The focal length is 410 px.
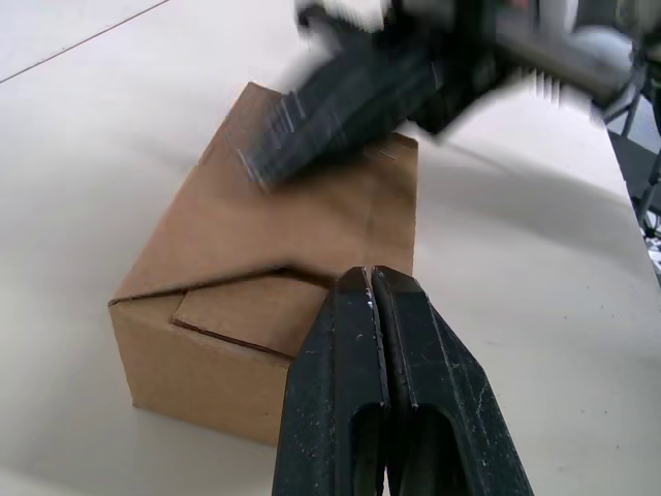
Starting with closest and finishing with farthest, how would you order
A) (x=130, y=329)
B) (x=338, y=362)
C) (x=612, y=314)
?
1. (x=338, y=362)
2. (x=130, y=329)
3. (x=612, y=314)

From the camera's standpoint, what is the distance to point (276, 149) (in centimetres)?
11.2

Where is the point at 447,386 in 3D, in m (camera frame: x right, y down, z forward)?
(0.017, 0.020, 0.059)

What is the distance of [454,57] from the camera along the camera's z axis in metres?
0.126

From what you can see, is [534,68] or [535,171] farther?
[535,171]

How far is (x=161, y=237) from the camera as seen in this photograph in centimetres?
9.7

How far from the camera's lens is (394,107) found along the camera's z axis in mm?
119

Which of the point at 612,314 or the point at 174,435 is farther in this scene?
the point at 612,314

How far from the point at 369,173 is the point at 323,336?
79mm

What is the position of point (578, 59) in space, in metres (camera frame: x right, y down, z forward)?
(0.068, -0.052, 0.112)

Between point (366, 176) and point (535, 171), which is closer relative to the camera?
point (366, 176)

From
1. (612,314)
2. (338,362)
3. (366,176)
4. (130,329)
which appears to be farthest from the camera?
(612,314)

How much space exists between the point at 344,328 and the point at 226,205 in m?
0.058

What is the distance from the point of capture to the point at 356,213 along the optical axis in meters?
0.119

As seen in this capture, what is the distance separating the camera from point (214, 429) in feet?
0.412

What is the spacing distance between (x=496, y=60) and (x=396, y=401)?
10.8 cm

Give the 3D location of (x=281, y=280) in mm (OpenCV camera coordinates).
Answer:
(-12, 8, 101)

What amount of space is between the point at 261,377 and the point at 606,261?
243 millimetres

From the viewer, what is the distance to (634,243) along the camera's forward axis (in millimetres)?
272

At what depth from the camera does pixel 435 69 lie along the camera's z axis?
12.3 centimetres

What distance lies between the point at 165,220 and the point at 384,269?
0.055 meters

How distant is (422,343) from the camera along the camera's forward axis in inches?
2.54

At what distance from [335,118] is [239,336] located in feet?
0.204
